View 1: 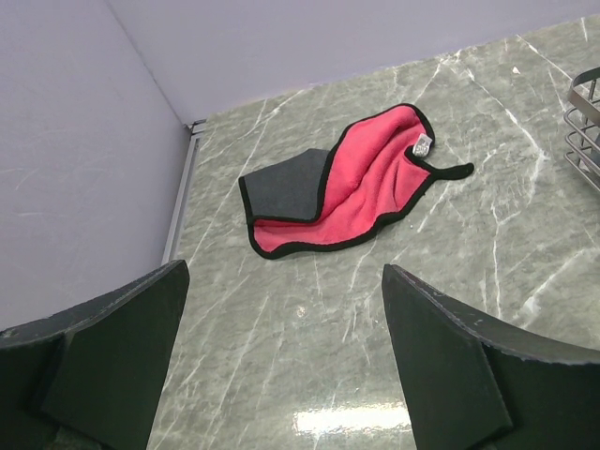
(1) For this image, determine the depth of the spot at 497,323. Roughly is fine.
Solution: About 9 cm.
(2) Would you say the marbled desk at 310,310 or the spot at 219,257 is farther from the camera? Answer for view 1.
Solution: The spot at 219,257.
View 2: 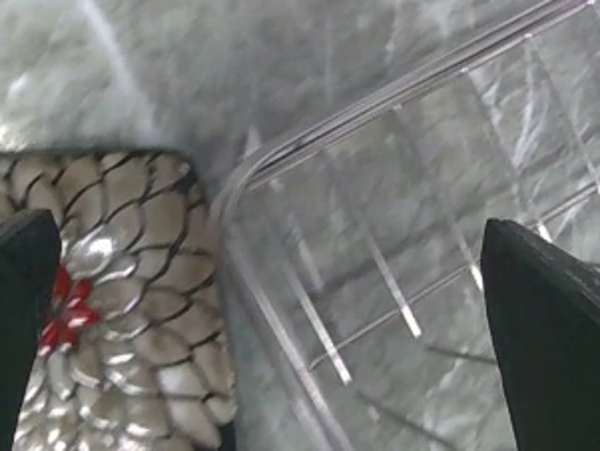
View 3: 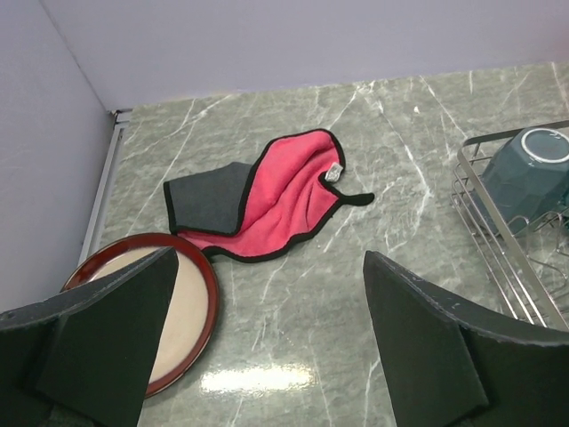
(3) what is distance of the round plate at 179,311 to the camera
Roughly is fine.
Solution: About 42 cm.
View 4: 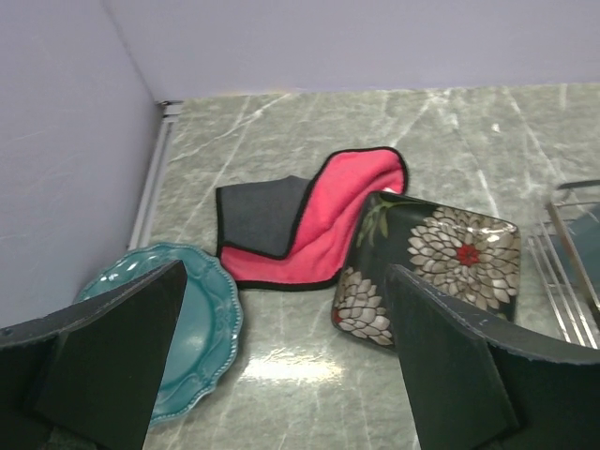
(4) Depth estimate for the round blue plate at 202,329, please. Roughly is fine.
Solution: About 42 cm.
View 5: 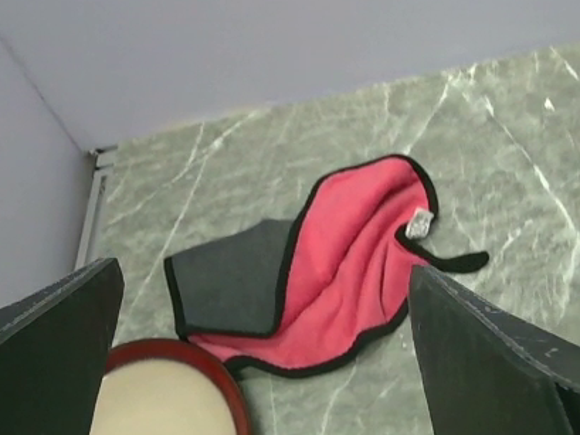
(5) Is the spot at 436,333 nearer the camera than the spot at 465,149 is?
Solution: Yes.
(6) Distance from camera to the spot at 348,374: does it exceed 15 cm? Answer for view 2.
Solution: Yes.
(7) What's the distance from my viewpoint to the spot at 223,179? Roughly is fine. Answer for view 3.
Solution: About 50 cm.
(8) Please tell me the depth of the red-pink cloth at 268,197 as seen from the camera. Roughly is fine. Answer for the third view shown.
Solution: About 49 cm.
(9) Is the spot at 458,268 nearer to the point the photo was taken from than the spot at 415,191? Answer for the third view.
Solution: Yes.
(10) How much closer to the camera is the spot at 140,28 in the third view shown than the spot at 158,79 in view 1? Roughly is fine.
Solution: 9 cm.
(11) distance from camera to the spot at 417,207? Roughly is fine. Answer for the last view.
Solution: About 53 cm.
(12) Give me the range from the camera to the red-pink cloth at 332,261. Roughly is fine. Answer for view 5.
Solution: About 51 cm.
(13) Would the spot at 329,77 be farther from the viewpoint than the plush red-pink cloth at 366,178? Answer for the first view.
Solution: Yes.
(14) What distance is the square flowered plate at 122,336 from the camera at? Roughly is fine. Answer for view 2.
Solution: About 26 cm.
